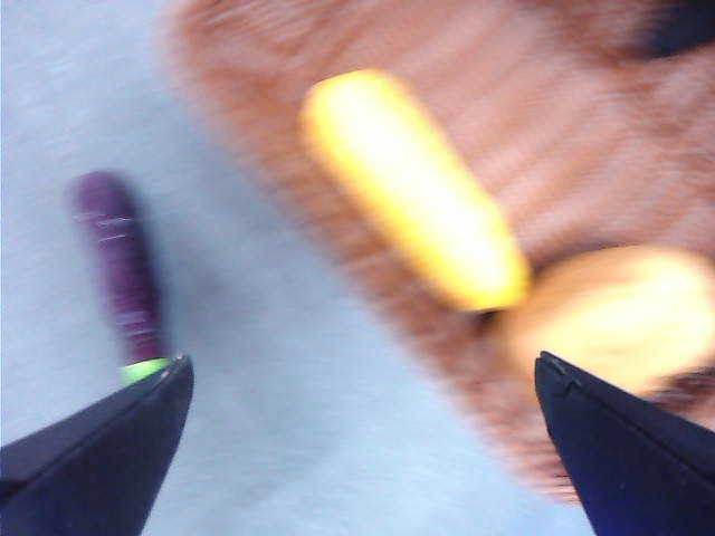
From the lens, the purple vegetable located at 121,271 is about 0.336 metres away.
From the lens, the spot at 552,98 is about 0.306 metres away.
From the lens, the spot at 123,226 is about 0.349 metres away.
From the lens, the spot at 692,436 is about 0.088 metres away.
From the lens, the spot at 230,327 is about 0.364 metres away.
From the lens, the spot at 572,141 is about 0.301 metres away.
The image puts the spot at 581,225 at a depth of 0.297 metres.
The camera's distance to the spot at 539,181 comes out to 0.299 metres.
